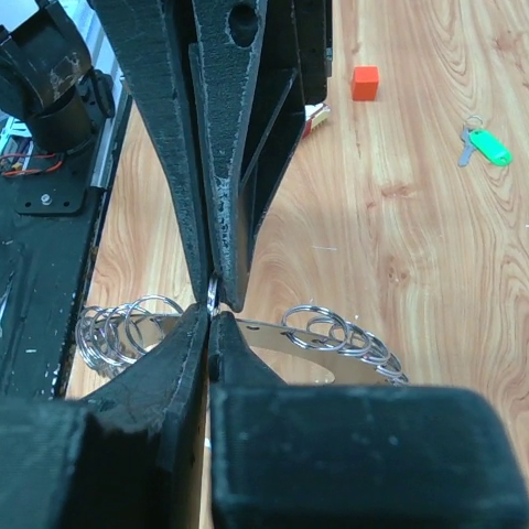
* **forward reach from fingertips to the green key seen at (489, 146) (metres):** 0.31
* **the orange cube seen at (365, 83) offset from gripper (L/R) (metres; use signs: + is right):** 0.15
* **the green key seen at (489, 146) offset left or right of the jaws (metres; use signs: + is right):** 0.26
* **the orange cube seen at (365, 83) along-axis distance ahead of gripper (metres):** 0.39
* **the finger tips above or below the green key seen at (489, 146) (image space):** below
